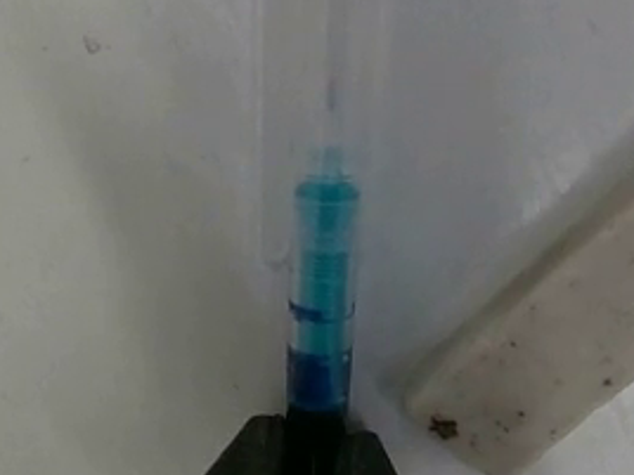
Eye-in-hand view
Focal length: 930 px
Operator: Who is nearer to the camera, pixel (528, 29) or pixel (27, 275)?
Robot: pixel (528, 29)
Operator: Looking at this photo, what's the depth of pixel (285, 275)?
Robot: around 14.0 centimeters
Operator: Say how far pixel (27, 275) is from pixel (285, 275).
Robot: around 4.0 centimeters
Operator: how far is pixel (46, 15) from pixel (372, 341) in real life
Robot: around 6.5 centimeters
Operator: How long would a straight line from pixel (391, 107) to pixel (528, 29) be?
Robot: around 2.1 centimeters
